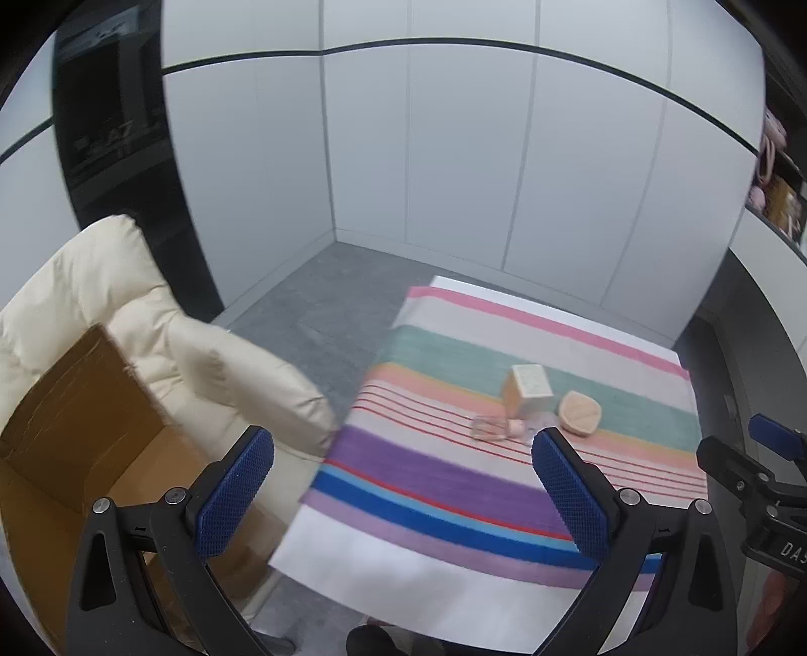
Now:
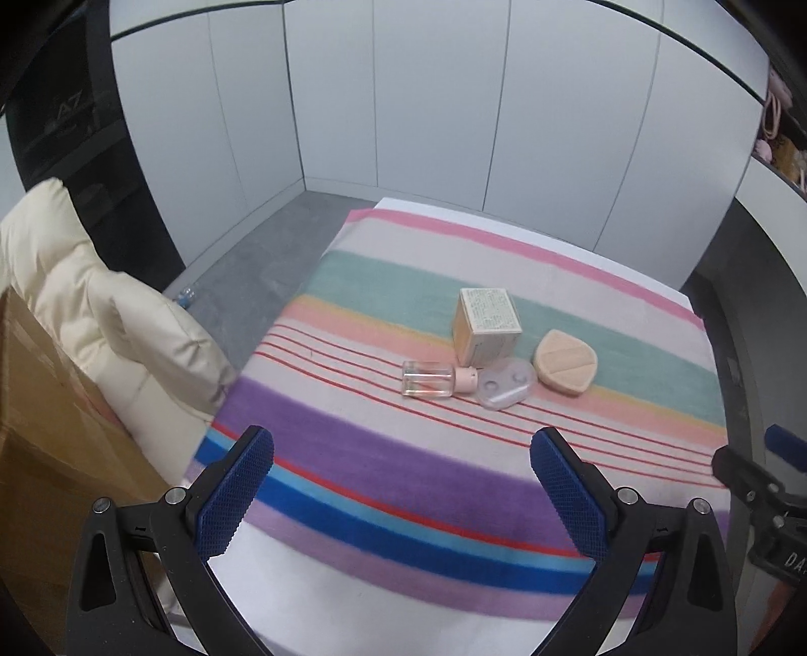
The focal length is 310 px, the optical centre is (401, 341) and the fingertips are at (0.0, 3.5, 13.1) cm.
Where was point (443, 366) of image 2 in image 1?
[500, 419]
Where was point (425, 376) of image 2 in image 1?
[489, 426]
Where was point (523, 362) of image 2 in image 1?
[550, 414]
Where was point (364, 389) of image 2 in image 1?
[446, 435]
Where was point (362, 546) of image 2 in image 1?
[451, 541]
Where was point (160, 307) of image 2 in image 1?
[280, 366]
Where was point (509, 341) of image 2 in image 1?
[543, 401]
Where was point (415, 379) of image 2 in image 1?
[482, 428]
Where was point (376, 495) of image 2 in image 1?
[460, 505]
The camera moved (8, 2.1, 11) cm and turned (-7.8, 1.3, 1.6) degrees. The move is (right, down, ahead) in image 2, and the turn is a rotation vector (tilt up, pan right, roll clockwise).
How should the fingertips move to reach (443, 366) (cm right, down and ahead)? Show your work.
In image 1: (500, 419)
Lens distortion: too large to triangulate
Estimated depth: about 25.5 cm
Right of the camera = (x - centre x) * depth / focal length = (443 - 401) * 25.5 / 310 = 3.5 cm
Down from the camera = (y - centre y) * depth / focal length = (366 - 341) * 25.5 / 310 = 2.1 cm
Offset = (right, down, depth) - fingertips = (3.5, 2.1, 25.5) - (0.0, 3.5, 13.1) = (3.5, -1.4, 12.4) cm
Between the fingers? no
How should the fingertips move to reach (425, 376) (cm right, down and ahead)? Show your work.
In image 1: (489, 426)
Lens distortion: too large to triangulate
Estimated depth: about 25.3 cm
Right of the camera = (x - centre x) * depth / focal length = (425 - 401) * 25.3 / 310 = 2.0 cm
Down from the camera = (y - centre y) * depth / focal length = (376 - 341) * 25.3 / 310 = 2.9 cm
Offset = (right, down, depth) - fingertips = (2.0, 2.9, 25.3) - (0.0, 3.5, 13.1) = (2.0, -0.6, 12.2) cm
Between the fingers? no
